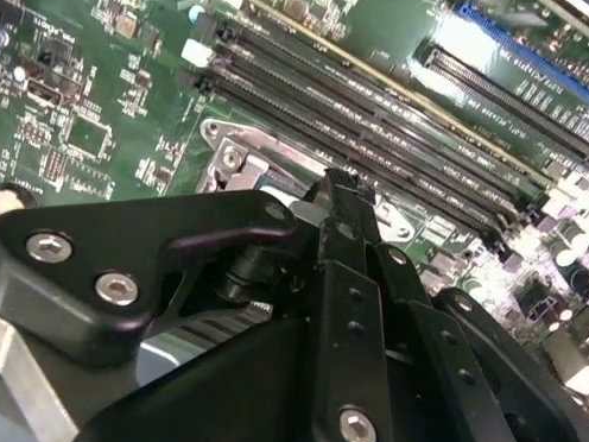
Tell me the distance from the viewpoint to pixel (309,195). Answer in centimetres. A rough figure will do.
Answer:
15 centimetres
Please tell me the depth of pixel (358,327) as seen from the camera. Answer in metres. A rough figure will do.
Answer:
0.08 metres
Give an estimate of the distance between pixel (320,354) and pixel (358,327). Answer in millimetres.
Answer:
13 millimetres
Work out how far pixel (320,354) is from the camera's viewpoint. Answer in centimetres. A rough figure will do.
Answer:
7 centimetres
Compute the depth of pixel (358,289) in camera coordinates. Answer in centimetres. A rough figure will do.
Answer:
9 centimetres
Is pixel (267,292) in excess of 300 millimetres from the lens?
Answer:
no
